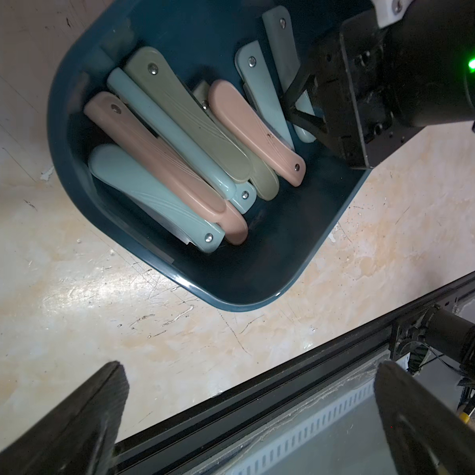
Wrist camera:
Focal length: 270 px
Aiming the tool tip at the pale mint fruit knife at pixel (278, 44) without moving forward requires 2.3 centimeters right and 11.3 centimeters up.
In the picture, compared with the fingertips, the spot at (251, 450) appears lower.
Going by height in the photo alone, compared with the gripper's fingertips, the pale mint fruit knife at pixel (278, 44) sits higher.
